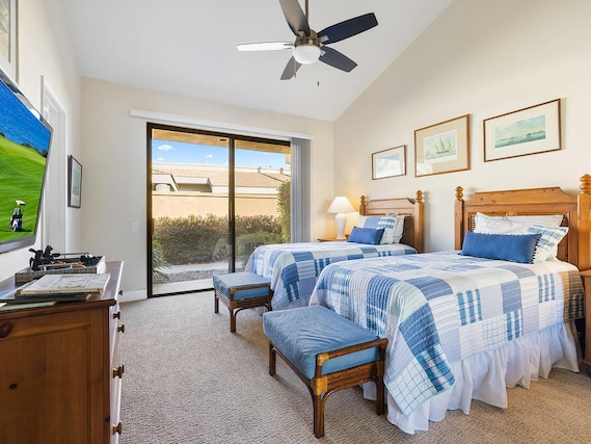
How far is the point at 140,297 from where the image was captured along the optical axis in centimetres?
396

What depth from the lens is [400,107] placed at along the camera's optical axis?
432 centimetres

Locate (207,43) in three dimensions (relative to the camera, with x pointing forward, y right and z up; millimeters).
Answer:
(3447, -1046, 2105)

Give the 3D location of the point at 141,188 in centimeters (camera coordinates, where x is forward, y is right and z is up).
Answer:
(395, -211, 45)

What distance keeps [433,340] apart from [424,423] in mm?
446

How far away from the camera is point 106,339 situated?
990 millimetres

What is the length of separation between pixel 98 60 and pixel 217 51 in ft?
4.60

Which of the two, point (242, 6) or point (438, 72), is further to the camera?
point (438, 72)

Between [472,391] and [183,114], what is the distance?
437 cm

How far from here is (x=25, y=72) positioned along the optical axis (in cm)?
168

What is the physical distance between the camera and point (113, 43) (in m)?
3.23

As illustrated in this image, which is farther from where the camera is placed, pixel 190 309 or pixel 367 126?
pixel 367 126

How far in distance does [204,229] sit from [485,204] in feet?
12.1

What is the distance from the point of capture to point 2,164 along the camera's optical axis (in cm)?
106

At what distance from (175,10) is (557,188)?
4.06 meters

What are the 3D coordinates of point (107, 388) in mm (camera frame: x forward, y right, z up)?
(991, -649, -573)

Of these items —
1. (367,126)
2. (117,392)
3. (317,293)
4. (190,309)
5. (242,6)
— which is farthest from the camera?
(367,126)

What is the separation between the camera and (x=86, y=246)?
3.59 meters

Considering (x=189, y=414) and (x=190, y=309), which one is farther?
(x=190, y=309)

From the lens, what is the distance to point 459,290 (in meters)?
1.87

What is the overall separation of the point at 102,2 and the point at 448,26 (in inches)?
151

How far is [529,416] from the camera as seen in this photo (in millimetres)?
1794

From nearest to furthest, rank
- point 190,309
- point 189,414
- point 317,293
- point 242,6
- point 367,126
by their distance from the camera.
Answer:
1. point 189,414
2. point 317,293
3. point 242,6
4. point 190,309
5. point 367,126
